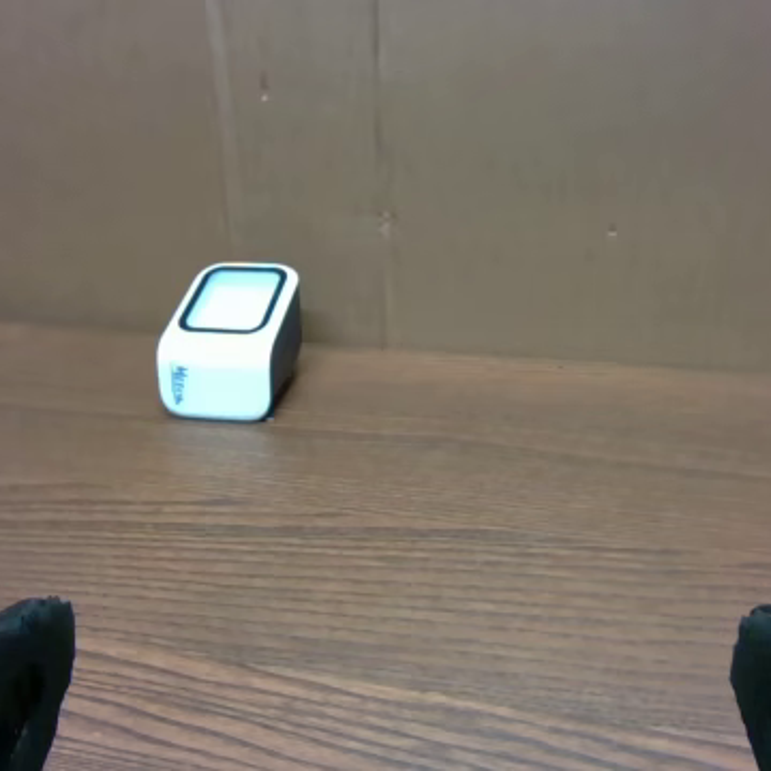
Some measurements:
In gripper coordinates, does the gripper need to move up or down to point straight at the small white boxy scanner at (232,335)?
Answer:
down
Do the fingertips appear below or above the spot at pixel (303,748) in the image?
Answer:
above
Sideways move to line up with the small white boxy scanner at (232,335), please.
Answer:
5.2 inches to the left
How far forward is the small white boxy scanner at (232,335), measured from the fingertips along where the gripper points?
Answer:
about 16.3 inches
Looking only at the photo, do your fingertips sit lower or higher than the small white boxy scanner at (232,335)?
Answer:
lower
